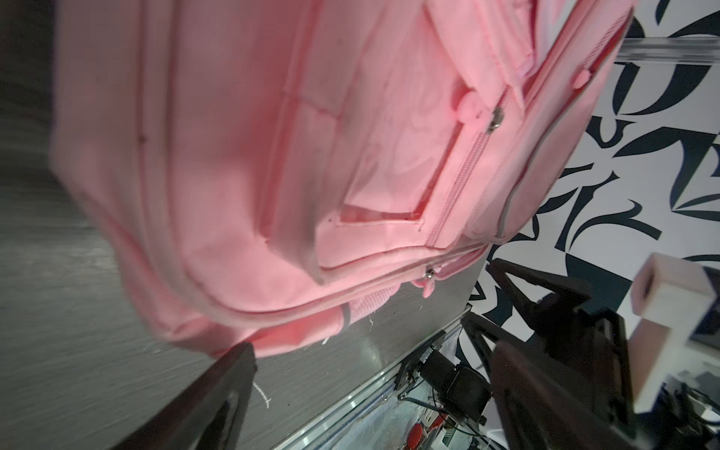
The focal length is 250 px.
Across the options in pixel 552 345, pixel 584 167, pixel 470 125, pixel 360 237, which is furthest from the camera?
pixel 584 167

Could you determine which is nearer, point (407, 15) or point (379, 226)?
point (407, 15)

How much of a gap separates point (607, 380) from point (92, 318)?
28.9 centimetres

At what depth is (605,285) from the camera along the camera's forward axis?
0.612m

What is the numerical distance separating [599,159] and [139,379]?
35.05 inches

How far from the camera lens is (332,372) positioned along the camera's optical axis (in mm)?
297

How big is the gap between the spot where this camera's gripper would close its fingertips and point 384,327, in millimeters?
289

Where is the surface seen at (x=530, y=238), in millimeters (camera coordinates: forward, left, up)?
(713, -458, -62)

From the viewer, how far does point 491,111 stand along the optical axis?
0.461 feet

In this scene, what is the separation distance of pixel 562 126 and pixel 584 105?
0.81 inches

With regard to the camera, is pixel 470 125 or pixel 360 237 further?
pixel 470 125

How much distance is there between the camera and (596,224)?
63.0 cm

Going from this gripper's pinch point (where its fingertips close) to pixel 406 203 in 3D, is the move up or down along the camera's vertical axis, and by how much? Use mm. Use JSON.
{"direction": "up", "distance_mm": 57}

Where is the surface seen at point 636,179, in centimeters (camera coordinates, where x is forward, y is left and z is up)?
(59.2, -63.0, 7.9)

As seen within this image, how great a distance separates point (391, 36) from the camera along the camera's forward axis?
7.5cm

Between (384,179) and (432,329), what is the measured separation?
53.6 centimetres

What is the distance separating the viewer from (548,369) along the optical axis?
163 millimetres

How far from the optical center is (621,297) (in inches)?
23.43

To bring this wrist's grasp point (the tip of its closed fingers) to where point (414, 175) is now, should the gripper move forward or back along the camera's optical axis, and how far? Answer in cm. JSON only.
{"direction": "forward", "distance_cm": 3.2}

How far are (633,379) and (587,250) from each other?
1.966 feet

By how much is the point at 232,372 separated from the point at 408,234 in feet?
0.320

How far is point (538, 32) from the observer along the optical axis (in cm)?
13.2

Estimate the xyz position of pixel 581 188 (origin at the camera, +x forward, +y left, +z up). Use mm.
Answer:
(652, -552, 65)

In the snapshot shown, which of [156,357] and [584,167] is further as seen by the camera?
[584,167]

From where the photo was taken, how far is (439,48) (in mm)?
99

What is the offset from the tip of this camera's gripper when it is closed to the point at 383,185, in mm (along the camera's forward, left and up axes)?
(17, -7, 64)

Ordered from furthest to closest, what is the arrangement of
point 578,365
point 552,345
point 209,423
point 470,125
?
point 552,345 > point 578,365 > point 470,125 > point 209,423
